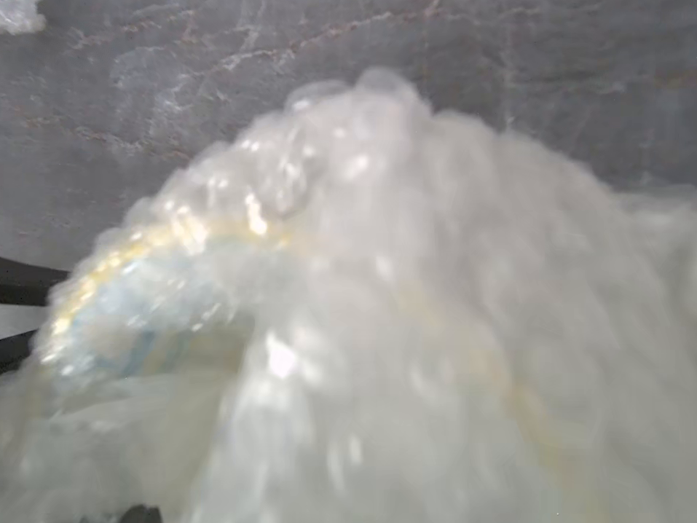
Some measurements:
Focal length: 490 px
Measured in 3D, the distance from the point at x=613, y=130 to the point at x=240, y=92 is 0.101m.
Seen from the camera, the point at x=296, y=38 lies at a depth of 0.144m.
The vector from the point at x=154, y=141 to the point at x=296, y=38 has a length of 0.062m.
Of the point at x=154, y=141 and the point at x=1, y=81, the one sitting further away is the point at x=1, y=81.
The distance from the camera to the point at x=533, y=75 is 0.121m.
Of the point at x=613, y=130 and the point at x=193, y=121, the more distant from the viewpoint is the point at x=193, y=121.
The point at x=240, y=92 is at a depth of 0.152m.
